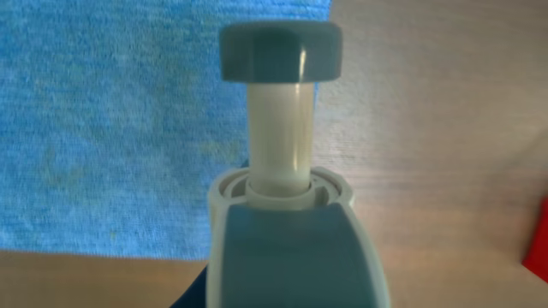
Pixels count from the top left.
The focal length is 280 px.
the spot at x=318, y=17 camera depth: 22.3 centimetres
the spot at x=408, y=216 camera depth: 27.9 centimetres
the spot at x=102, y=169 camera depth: 24.2 centimetres
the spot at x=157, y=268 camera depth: 27.3 centimetres
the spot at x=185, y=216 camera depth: 25.8 centimetres
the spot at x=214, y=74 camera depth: 22.9 centimetres
